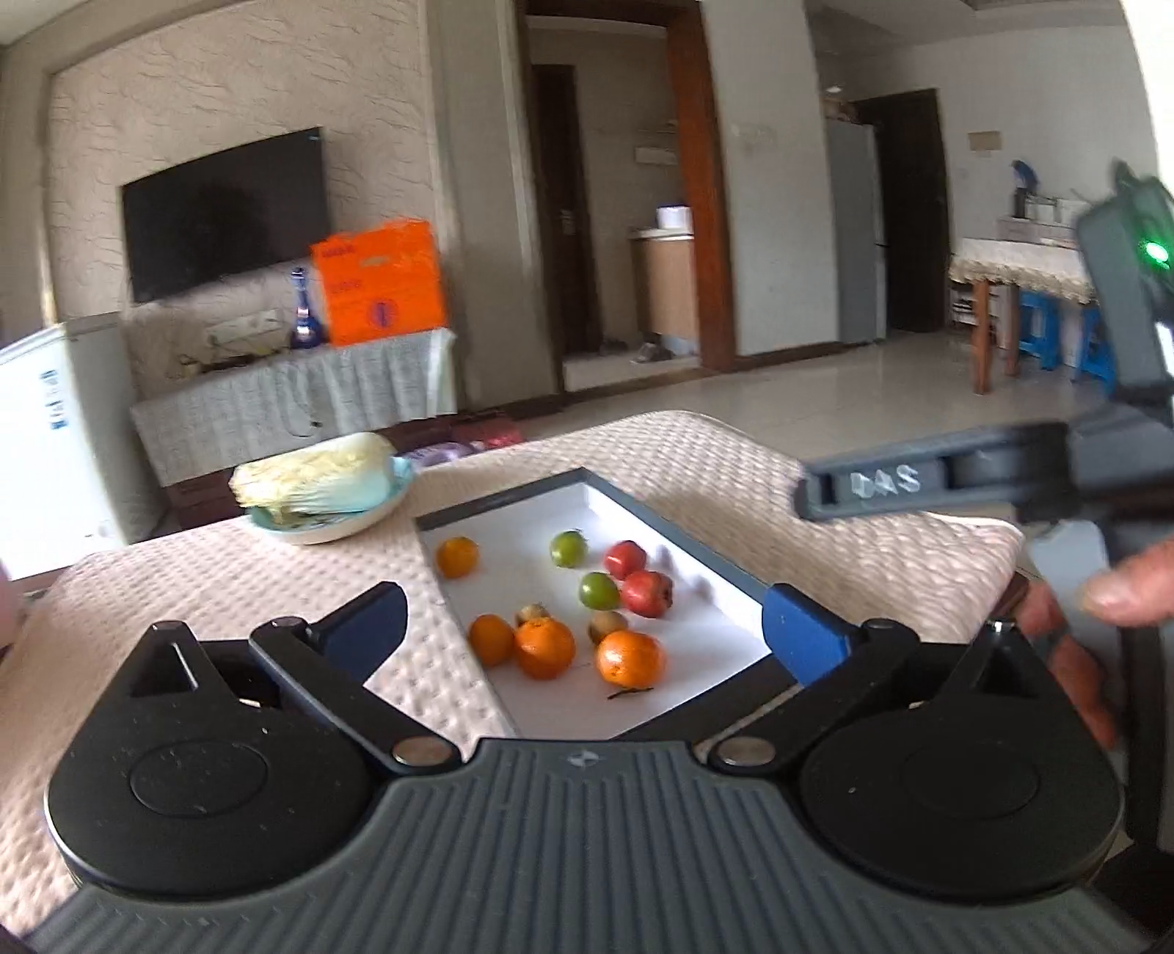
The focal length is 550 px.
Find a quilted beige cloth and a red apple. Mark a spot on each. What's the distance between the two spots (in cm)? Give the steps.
Quilted beige cloth: pixel (935, 574), depth ≈ 34.2 cm
Red apple: pixel (646, 591), depth ≈ 35.8 cm
Offset in the image plane ≈ 22.1 cm
Depth offset = 35.8 - 34.2 = 1.6 cm
Straight-line distance = √(offset in the image plane² + depth offset²) = √(22.1² + 1.6²) = 22.2 cm
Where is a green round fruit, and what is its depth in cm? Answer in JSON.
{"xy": [596, 588], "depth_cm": 37.7}
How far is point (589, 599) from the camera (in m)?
0.376
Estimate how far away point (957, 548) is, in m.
0.361
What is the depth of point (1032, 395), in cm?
212.6
